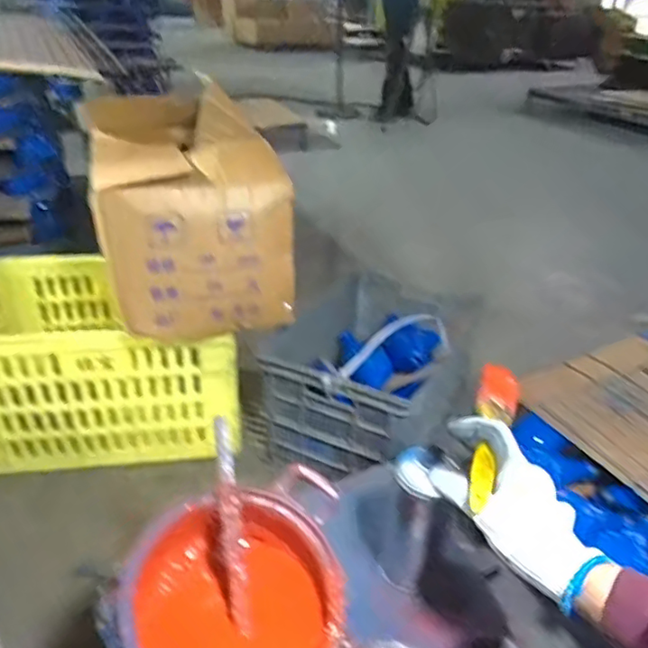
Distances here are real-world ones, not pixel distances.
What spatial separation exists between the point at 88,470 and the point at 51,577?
0.686ft

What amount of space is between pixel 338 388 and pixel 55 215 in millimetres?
1425

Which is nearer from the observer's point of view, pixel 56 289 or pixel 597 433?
pixel 597 433

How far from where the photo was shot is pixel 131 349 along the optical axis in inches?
41.26

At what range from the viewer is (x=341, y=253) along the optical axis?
2334mm

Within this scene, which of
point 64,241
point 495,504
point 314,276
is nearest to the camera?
point 495,504

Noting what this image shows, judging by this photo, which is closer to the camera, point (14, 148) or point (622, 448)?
point (622, 448)

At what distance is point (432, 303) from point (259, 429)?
53.7 cm

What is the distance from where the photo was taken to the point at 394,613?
64.2cm

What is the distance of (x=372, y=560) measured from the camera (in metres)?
0.67

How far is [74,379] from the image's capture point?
106.9 centimetres

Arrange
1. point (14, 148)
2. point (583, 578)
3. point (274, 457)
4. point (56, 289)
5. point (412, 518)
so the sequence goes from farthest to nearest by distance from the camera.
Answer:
point (14, 148)
point (56, 289)
point (274, 457)
point (412, 518)
point (583, 578)

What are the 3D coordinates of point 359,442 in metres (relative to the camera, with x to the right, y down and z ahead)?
(0.065, 0.216, 1.049)

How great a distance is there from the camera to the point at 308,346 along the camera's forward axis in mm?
1416

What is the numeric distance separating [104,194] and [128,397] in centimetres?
41.9

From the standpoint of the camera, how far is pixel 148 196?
867 mm

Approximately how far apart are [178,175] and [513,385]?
0.60 meters

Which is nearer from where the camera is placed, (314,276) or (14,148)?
(14,148)

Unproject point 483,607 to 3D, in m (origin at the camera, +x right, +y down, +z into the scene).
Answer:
(0.176, 0.314, 0.639)

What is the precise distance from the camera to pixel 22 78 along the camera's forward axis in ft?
5.09

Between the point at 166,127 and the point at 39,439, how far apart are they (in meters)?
0.74

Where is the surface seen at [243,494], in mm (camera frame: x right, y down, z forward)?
(-84, 176, 598)

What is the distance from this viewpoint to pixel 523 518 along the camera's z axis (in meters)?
0.47
